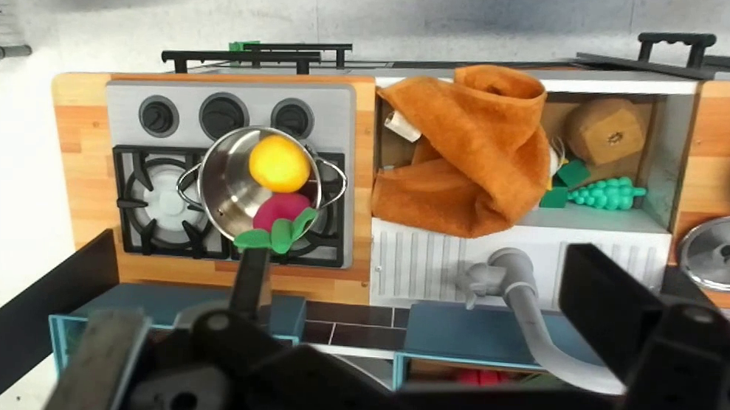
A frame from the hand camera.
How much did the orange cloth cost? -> The photo cannot show that.
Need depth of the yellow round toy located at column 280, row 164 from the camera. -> 52.9 cm
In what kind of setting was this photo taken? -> A toy kitchen
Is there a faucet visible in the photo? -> Yes, a grey faucet is visible beside the sink.
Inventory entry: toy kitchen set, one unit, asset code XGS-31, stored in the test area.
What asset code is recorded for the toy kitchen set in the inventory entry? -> XGS-31
